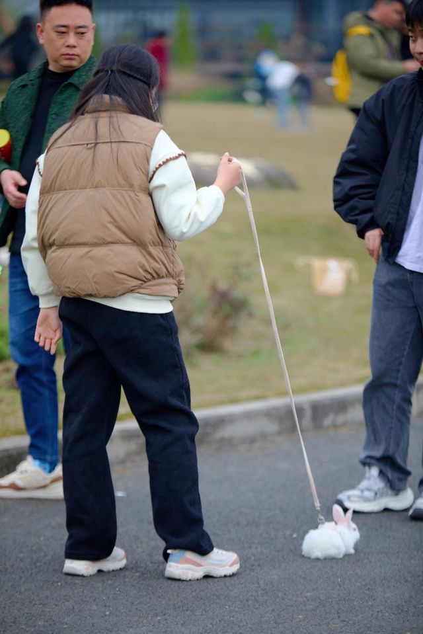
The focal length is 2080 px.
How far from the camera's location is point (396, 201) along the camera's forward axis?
8.29 meters

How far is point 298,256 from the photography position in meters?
20.7

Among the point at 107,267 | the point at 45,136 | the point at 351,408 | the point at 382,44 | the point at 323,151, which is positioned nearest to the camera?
the point at 107,267

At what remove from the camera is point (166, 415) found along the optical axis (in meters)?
7.18

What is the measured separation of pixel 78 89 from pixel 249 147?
104 ft

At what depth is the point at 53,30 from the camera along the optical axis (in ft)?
28.0

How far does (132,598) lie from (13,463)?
295 cm

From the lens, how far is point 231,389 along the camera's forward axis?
1264cm

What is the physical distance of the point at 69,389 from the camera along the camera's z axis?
23.8ft

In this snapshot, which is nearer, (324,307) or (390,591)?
(390,591)

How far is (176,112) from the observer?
6250 centimetres

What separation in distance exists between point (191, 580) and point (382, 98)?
224 centimetres

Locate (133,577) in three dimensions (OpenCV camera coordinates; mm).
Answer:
(-283, 948, 7566)

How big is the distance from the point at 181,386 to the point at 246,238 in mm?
14538

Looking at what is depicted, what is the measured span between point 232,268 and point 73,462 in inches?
370

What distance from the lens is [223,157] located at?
7320mm

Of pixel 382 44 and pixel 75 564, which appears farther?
pixel 382 44

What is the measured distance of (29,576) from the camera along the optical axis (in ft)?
24.9

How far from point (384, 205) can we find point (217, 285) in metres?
7.40

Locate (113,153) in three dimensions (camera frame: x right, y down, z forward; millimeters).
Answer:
(-322, -536, 6820)

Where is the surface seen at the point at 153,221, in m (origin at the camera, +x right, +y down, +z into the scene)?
(-0.19, -0.31, 6.86)

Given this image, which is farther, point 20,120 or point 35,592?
point 20,120

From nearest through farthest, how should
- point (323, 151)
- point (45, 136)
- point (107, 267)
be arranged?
point (107, 267) → point (45, 136) → point (323, 151)
